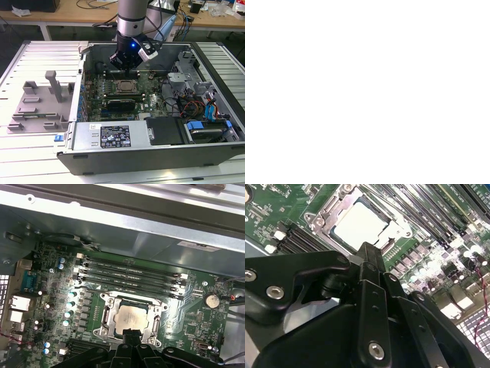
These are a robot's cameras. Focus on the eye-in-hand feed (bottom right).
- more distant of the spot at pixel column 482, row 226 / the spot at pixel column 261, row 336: spot at pixel column 482, row 226
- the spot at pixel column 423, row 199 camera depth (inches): 8
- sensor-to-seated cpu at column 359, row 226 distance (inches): 8
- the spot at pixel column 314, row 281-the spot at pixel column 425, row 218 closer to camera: spot at pixel column 314, row 281
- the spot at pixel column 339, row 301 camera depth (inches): 4
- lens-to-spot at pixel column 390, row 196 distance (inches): 8
